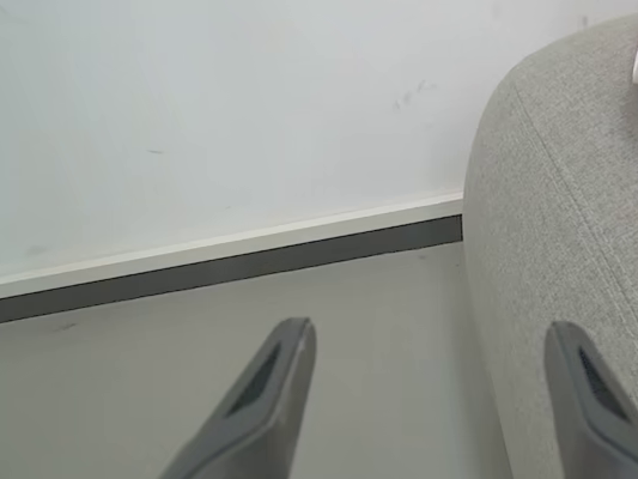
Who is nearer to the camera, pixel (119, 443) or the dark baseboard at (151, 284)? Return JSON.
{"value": "pixel (119, 443)"}
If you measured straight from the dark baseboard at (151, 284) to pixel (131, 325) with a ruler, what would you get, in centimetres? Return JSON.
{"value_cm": 5.8}
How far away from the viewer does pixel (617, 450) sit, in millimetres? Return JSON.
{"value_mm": 71}
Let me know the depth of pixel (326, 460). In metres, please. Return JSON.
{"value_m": 0.555}
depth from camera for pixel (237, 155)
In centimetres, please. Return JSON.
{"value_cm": 70.0}
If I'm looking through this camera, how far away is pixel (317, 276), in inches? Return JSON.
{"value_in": 30.5}
